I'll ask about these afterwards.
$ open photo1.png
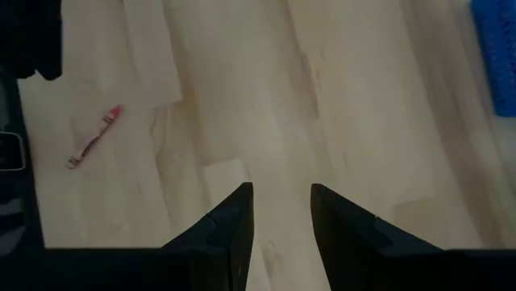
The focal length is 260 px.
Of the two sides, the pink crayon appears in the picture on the left.
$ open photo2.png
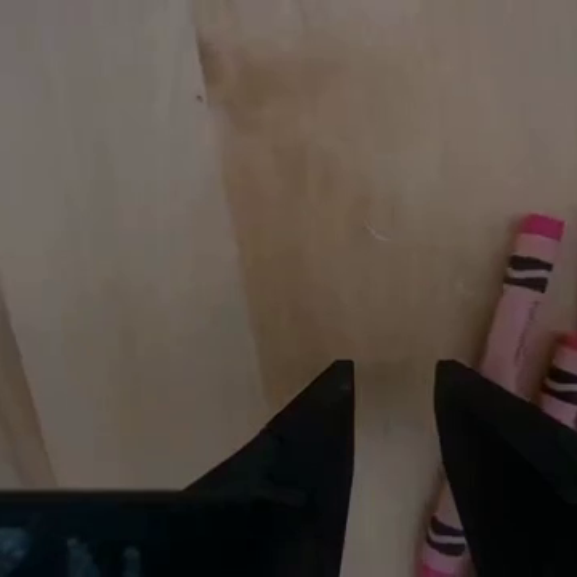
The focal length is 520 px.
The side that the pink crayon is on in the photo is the right.
